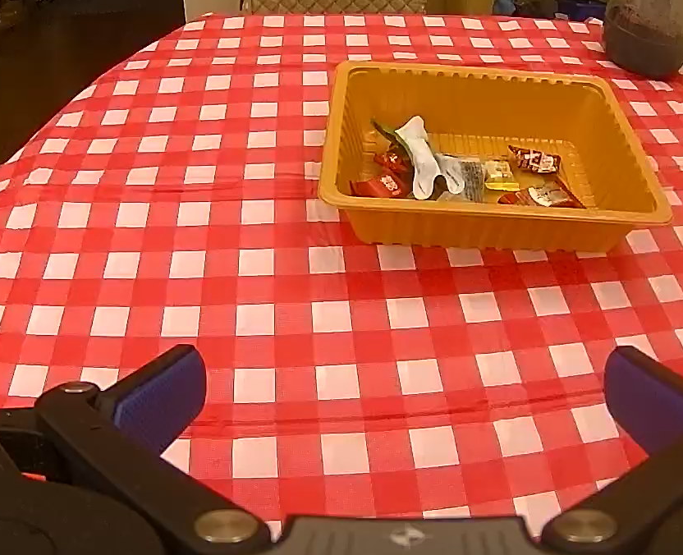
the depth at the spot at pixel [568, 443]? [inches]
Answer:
14.5
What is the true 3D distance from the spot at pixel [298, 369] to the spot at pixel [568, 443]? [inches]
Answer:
7.3
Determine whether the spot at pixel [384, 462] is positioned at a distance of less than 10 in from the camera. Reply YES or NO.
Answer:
NO
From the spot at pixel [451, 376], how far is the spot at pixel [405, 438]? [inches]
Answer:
2.3
